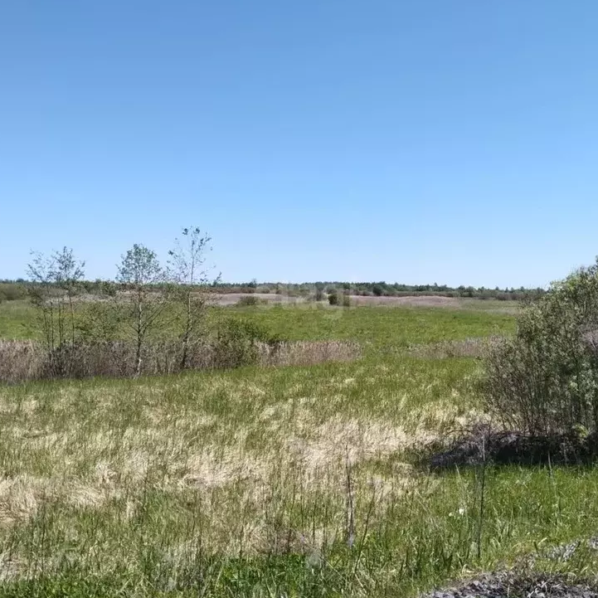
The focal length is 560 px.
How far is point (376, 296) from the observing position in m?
75.3

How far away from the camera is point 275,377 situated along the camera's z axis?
54.4 feet

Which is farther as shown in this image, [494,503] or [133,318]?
[133,318]

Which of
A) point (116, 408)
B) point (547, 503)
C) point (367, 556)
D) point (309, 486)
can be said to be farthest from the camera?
point (116, 408)

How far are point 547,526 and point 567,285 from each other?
4257 mm

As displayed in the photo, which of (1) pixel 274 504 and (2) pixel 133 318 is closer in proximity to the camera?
(1) pixel 274 504

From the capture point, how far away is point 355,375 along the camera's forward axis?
16894 mm

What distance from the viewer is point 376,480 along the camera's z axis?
23.8ft

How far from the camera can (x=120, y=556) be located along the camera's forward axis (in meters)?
4.68

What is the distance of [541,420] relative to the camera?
8.83 meters

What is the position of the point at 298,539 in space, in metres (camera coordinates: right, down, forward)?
(-0.01, 2.10, 4.92)

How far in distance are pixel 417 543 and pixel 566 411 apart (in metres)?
5.13

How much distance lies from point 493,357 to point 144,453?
5.82m

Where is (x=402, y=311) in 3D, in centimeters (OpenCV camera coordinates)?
(1055, 128, 5713)

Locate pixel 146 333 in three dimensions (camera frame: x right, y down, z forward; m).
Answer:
(-5.40, 1.21, 20.00)

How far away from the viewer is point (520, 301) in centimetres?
928

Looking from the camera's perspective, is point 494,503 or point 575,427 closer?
point 494,503

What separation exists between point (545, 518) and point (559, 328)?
12.5ft

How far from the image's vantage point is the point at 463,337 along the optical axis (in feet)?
111

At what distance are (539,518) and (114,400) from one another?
1019 cm

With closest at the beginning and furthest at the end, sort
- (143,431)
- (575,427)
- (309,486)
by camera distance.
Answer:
(309,486)
(575,427)
(143,431)

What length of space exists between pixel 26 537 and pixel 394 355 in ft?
64.0

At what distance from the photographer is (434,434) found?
398 inches
